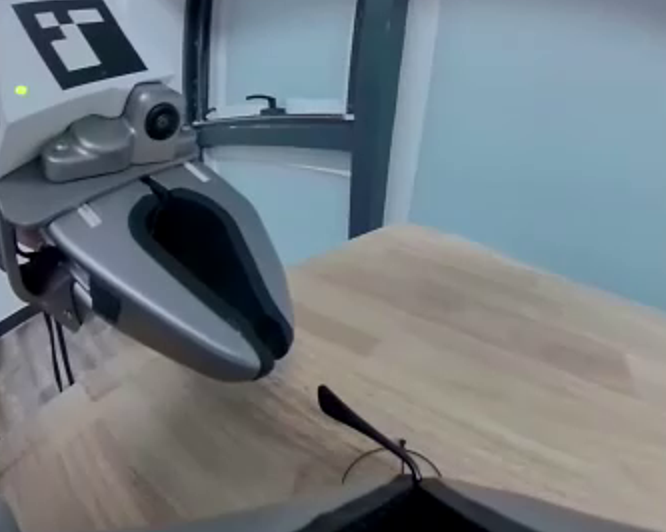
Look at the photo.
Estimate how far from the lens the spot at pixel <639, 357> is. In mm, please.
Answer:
199 mm
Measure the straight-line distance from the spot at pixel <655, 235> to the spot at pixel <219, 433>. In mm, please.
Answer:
958 mm
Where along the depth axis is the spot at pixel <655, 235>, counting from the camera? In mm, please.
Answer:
507 mm
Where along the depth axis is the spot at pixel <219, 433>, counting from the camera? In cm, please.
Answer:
16.3 cm
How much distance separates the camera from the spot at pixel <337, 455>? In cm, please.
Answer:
14.6 cm
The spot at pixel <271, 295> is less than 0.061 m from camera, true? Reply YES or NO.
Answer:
NO
